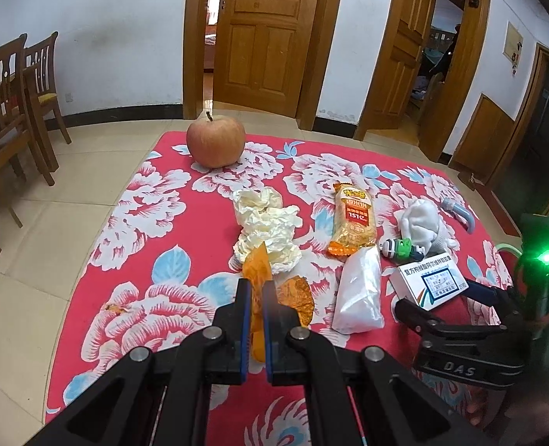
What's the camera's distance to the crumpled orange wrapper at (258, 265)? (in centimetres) 12.8
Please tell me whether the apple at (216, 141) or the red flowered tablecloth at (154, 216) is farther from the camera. apple
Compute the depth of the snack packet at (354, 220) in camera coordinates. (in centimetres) 22.0
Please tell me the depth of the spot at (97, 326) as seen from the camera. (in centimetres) 12.6
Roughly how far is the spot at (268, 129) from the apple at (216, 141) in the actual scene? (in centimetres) 150.6
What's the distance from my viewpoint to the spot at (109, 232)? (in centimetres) 18.7
